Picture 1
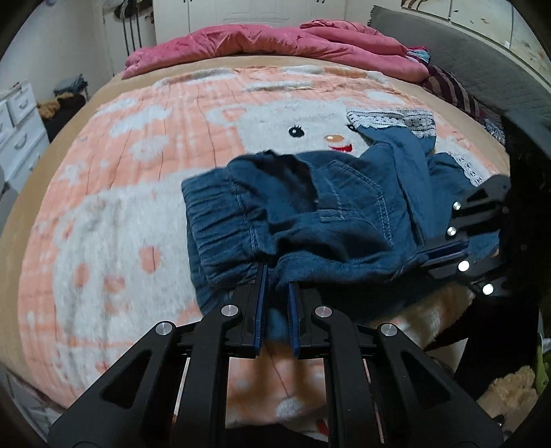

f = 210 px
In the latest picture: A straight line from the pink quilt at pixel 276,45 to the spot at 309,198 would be 98.9 centimetres long.
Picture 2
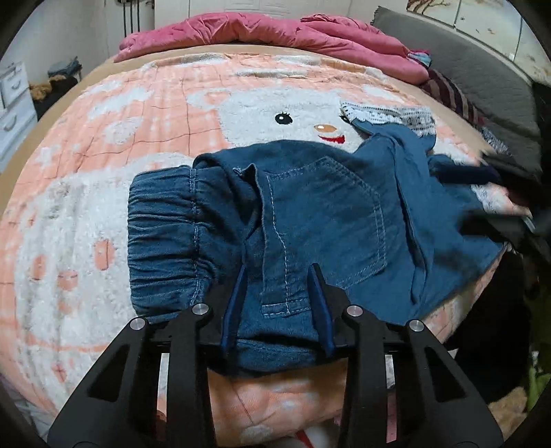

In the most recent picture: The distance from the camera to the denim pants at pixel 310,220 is 13.8 centimetres.
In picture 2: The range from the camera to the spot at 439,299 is 13.0 centimetres.
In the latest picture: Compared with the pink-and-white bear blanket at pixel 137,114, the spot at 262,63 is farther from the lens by 20.5 centimetres.
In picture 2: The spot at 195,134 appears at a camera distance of 22.6 centimetres.
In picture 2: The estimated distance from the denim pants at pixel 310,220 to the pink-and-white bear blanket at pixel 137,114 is 29.7 centimetres.
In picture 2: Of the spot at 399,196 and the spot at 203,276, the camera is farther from the spot at 399,196.
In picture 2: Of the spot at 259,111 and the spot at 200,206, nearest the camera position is the spot at 200,206.
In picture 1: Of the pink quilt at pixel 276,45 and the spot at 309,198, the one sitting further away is the pink quilt at pixel 276,45.
